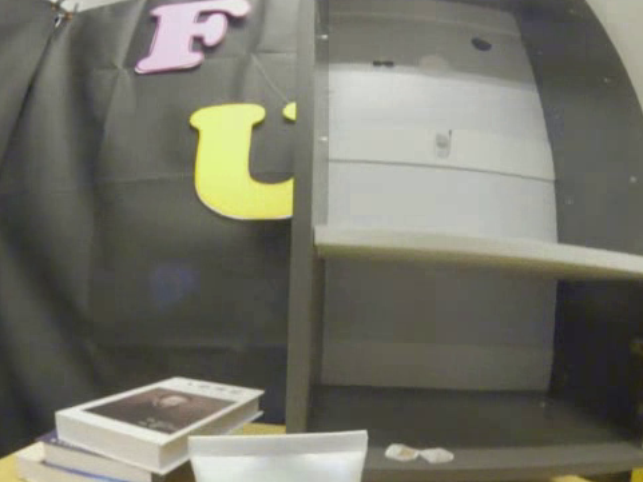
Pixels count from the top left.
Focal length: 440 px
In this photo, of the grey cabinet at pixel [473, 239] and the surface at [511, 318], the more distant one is the surface at [511, 318].
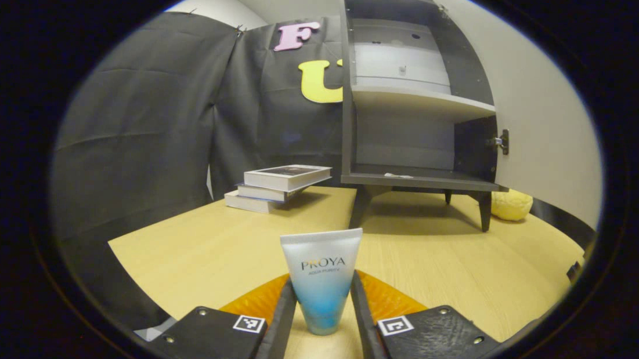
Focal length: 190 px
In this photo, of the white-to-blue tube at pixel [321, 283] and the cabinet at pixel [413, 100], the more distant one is the cabinet.
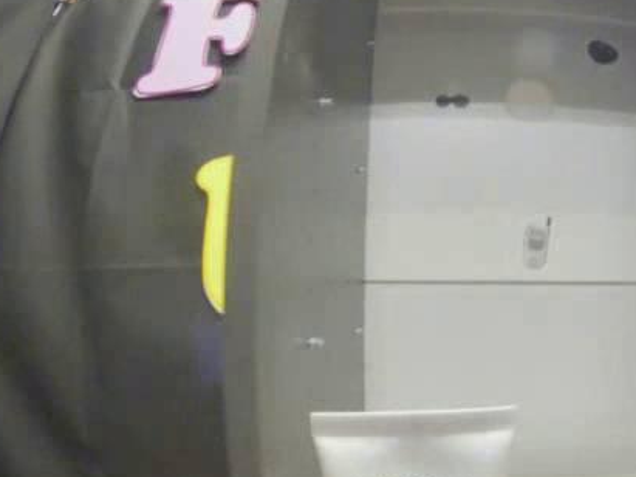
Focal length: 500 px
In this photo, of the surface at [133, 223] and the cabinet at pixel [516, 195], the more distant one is the surface at [133, 223].
